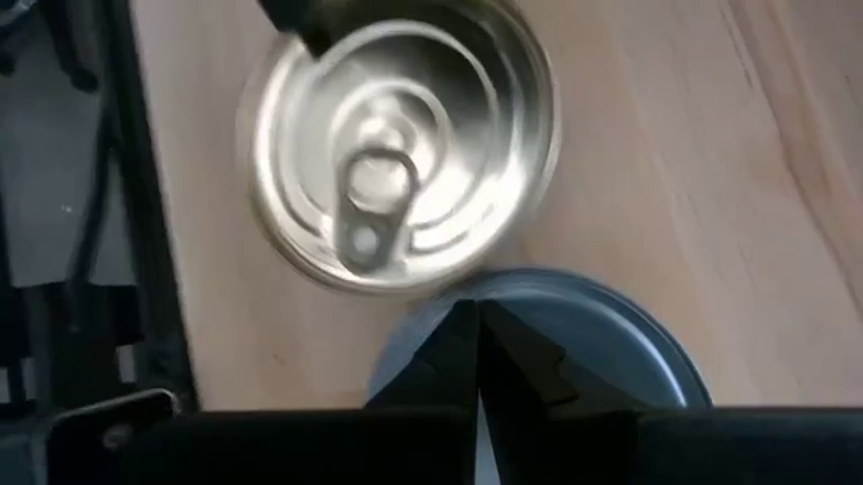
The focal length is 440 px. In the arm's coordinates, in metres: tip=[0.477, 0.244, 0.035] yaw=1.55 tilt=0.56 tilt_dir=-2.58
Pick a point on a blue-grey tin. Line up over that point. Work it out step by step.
Blue-grey tin: at (593, 330)
Spot straight below the gripper: (505, 312)
Offset right in the image ≈ 0.027 m
Offset up in the image ≈ -0.002 m
Image right, in the arm's axes = (cos(yaw), sin(yaw)) = (cos(1.55), sin(1.55)) = (0.021, 1.000)
Image up, in the arm's axes = (-sin(yaw), cos(yaw)) = (-1.000, 0.021)
Move = offset right × image right + offset up × image up = 0.027 × (0.021, 1.000) + (-0.002) × (-1.000, 0.021) = (0.003, 0.027) m
Target = tip + move = (0.477, 0.244) + (0.003, 0.027) = (0.480, 0.271) m
Distance to move = √(0.003² + 0.027²) = 0.027 m
Lined up before the move (within 0.02 m)? 0.027 ≥ 0.02, so no
